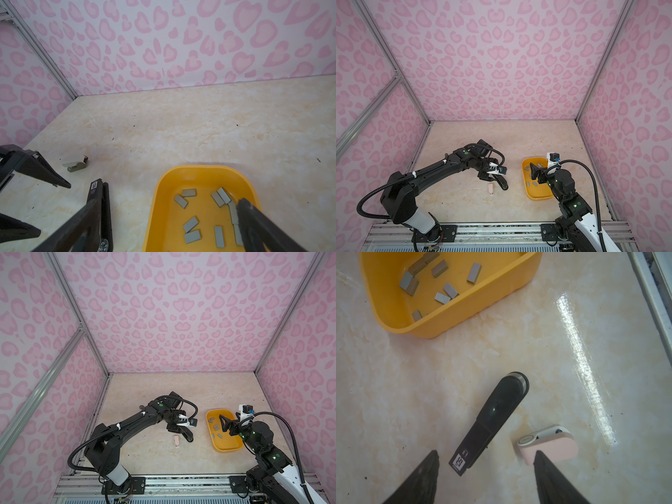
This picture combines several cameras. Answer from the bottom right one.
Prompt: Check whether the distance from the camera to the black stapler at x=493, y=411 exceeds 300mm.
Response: no

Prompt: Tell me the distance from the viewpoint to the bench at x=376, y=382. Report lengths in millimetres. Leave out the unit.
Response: 236

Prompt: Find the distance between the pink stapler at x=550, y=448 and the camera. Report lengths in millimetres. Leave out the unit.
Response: 165

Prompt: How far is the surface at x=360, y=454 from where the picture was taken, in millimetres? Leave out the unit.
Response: 236

